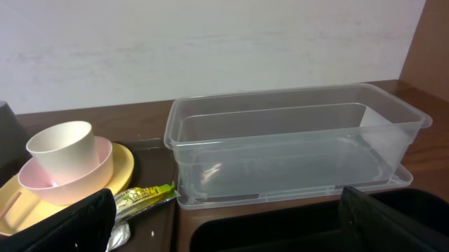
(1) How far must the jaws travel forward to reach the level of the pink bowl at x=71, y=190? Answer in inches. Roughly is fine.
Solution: 6 inches.
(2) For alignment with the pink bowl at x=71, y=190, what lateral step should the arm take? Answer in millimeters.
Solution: 193 millimeters to the left.
